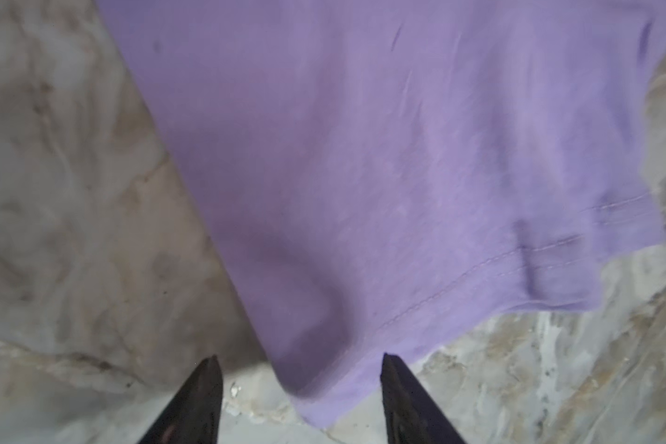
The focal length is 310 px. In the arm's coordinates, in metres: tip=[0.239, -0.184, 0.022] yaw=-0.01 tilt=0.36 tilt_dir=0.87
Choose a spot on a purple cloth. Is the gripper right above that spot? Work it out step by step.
Purple cloth: at (390, 66)
Going straight down, the gripper lands at: (290, 349)
Gap right in the image ≈ 0.030 m
Gap up in the image ≈ 0.085 m
Image right, in the arm's axes = (cos(yaw), sin(yaw)) = (cos(-0.01), sin(-0.01)) = (1.000, -0.010)
Image up, in the arm's axes = (-sin(yaw), cos(yaw)) = (0.010, 1.000)
Move = gap right × image right + gap up × image up = 0.030 × (1.000, -0.010) + 0.085 × (0.010, 1.000) = (0.031, 0.085) m
Goal = tip + move = (0.239, -0.184) + (0.031, 0.085) = (0.270, -0.099) m
Distance to move = √(0.031² + 0.085²) = 0.090 m
Lined up (within 0.02 m)? 0.090 ≥ 0.02, so no
